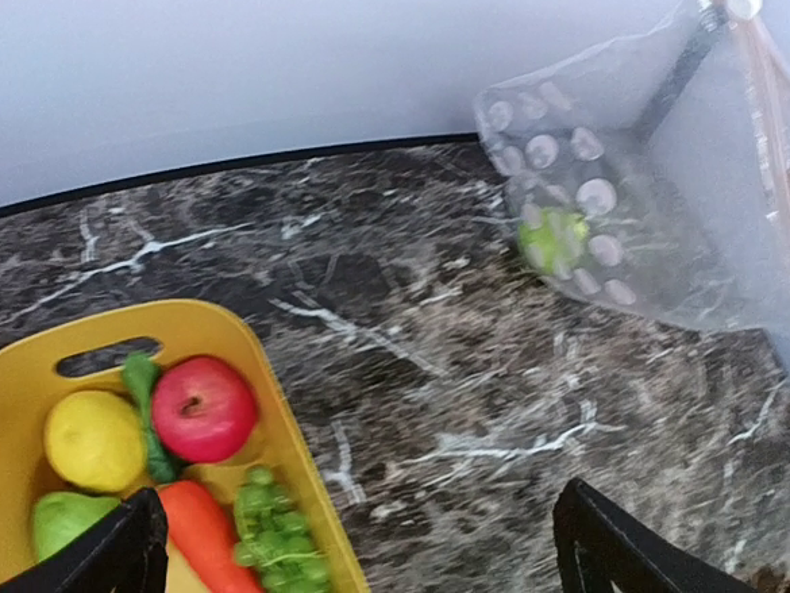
Q1. If you crop this photo a little at a time from the top edge, which of the lemon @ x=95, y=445 or the carrot gets cut off first?
A1. The lemon.

Q2. Calling sorted(objects, key=lambda o: o.y) on pixel coordinates with y pointing down, which is last, the carrot or the lemon?
A2. The carrot.

Q3. From the camera's view, which way should the carrot not be slid if it is meant to get closer to the green pear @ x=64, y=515 sideways: left or right?
A3. Right.

Q4. Which word wrongly describes where the carrot is relative to the green pear, right or left?
A4. Left.

